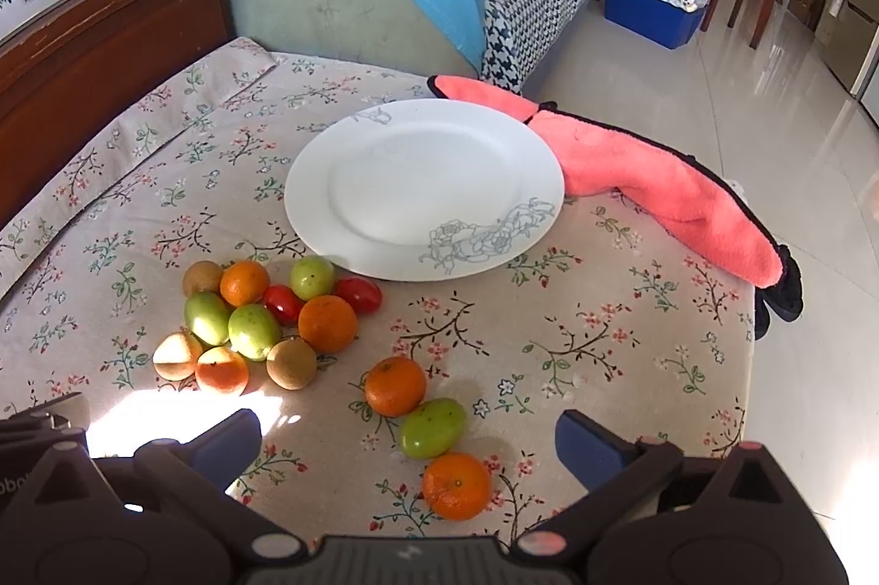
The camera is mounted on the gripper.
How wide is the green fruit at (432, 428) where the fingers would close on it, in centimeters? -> 2.6
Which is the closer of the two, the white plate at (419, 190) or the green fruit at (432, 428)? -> green fruit
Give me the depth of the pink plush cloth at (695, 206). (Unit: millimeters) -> 289
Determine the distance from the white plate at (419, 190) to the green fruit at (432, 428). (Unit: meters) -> 0.188
